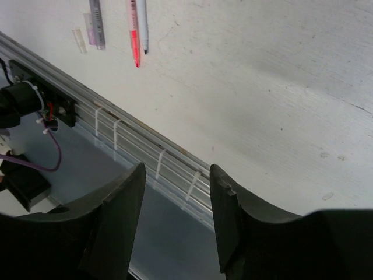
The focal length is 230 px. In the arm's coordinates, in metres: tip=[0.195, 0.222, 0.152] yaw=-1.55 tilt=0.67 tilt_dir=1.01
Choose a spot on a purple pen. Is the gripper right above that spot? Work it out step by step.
Purple pen: pixel (96, 24)
Spot straight below the gripper: (250, 105)
Error right in the image ≈ -0.217 m
Error up in the image ≈ 0.073 m
Image right, in the arm's axes = (cos(yaw), sin(yaw)) = (cos(-1.55), sin(-1.55)) = (0.021, -1.000)
Image up, in the arm's axes = (-sin(yaw), cos(yaw)) = (1.000, 0.021)
Move = error right × image right + error up × image up = -0.217 × (0.021, -1.000) + 0.073 × (1.000, 0.021) = (0.068, 0.219) m
New position = tip + move = (0.195, 0.222) + (0.068, 0.219) = (0.263, 0.441) m
Length of the move = √(0.068² + 0.219²) = 0.229 m
Lined up (within 0.02 m)? 0.229 ≥ 0.02, so no
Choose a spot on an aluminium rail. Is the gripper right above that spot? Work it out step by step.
Aluminium rail: pixel (146, 146)
Spot straight below the gripper: (250, 105)
Error right in the image ≈ -0.164 m
Error up in the image ≈ -0.111 m
Image right, in the arm's axes = (cos(yaw), sin(yaw)) = (cos(-1.55), sin(-1.55)) = (0.021, -1.000)
Image up, in the arm's axes = (-sin(yaw), cos(yaw)) = (1.000, 0.021)
Move = error right × image right + error up × image up = -0.164 × (0.021, -1.000) + (-0.111) × (1.000, 0.021) = (-0.114, 0.162) m
New position = tip + move = (0.195, 0.222) + (-0.114, 0.162) = (0.081, 0.384) m
Length of the move = √((-0.114)² + 0.162²) = 0.198 m
Lined up (within 0.02 m)? 0.198 ≥ 0.02, so no
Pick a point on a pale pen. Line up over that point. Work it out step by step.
Pale pen: pixel (143, 26)
Spot straight below the gripper: (250, 105)
Error right in the image ≈ -0.138 m
Error up in the image ≈ 0.072 m
Image right, in the arm's axes = (cos(yaw), sin(yaw)) = (cos(-1.55), sin(-1.55)) = (0.021, -1.000)
Image up, in the arm's axes = (-sin(yaw), cos(yaw)) = (1.000, 0.021)
Move = error right × image right + error up × image up = -0.138 × (0.021, -1.000) + 0.072 × (1.000, 0.021) = (0.069, 0.140) m
New position = tip + move = (0.195, 0.222) + (0.069, 0.140) = (0.264, 0.362) m
Length of the move = √(0.069² + 0.140²) = 0.156 m
Lined up to begin with (within 0.02 m)? 0.156 ≥ 0.02, so no
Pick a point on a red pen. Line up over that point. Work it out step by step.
Red pen: pixel (135, 35)
Spot straight below the gripper: (250, 105)
Error right in the image ≈ -0.152 m
Error up in the image ≈ 0.062 m
Image right, in the arm's axes = (cos(yaw), sin(yaw)) = (cos(-1.55), sin(-1.55)) = (0.021, -1.000)
Image up, in the arm's axes = (-sin(yaw), cos(yaw)) = (1.000, 0.021)
Move = error right × image right + error up × image up = -0.152 × (0.021, -1.000) + 0.062 × (1.000, 0.021) = (0.059, 0.153) m
New position = tip + move = (0.195, 0.222) + (0.059, 0.153) = (0.254, 0.375) m
Length of the move = √(0.059² + 0.153²) = 0.164 m
Lined up to begin with (within 0.02 m)? 0.164 ≥ 0.02, so no
